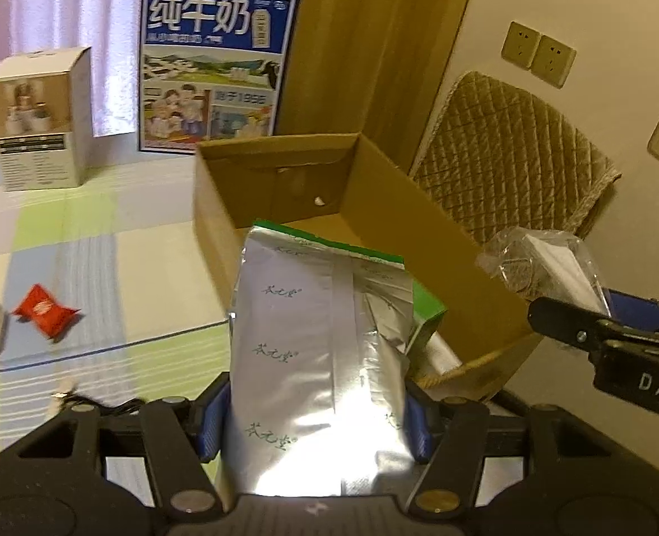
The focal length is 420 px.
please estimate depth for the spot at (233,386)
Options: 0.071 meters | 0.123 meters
0.123 meters
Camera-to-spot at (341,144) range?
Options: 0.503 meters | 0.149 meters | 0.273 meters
0.503 meters
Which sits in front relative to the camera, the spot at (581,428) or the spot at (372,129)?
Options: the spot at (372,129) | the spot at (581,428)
the spot at (581,428)
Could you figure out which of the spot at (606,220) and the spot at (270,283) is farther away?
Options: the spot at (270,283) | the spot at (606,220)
the spot at (606,220)
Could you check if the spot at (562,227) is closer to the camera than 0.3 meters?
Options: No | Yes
No
